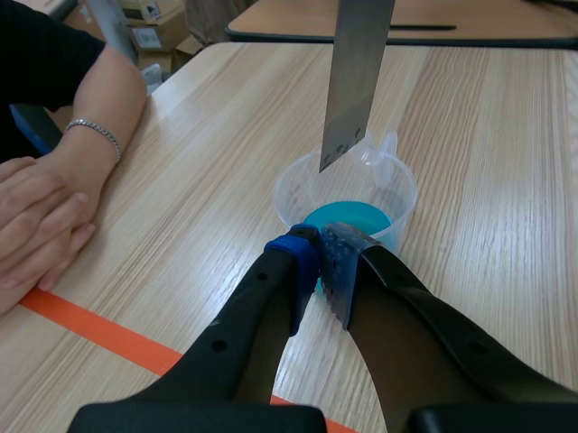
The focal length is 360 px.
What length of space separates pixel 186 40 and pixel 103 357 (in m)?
1.952

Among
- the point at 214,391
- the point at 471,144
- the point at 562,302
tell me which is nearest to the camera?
the point at 214,391

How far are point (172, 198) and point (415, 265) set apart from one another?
259 millimetres

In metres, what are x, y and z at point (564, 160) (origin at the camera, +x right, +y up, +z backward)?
(0.262, 0.061, -0.338)

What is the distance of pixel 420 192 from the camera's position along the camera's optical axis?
33.7 centimetres

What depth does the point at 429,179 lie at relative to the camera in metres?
0.347

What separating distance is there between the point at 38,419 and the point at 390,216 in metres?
0.298

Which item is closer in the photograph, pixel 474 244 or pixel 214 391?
pixel 214 391

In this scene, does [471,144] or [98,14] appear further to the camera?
[98,14]

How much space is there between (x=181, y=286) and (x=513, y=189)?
0.311 metres

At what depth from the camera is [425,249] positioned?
11.62 inches

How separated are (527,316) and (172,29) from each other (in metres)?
2.002

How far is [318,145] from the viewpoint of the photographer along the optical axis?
1.343ft

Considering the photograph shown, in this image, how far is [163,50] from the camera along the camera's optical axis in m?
1.795

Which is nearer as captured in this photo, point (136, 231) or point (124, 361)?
point (124, 361)

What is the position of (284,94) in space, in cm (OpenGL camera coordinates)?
(-1.0, 18.2, -49.6)

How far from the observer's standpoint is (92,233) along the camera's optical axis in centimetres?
37.0

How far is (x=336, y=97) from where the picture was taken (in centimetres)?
16.4

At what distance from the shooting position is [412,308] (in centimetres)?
7.6

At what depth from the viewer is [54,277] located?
0.329 m

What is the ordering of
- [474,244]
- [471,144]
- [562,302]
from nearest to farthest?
[562,302] → [474,244] → [471,144]

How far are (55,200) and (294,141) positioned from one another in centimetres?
25.3

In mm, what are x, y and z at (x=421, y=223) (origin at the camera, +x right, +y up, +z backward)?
(115, 0, -313)
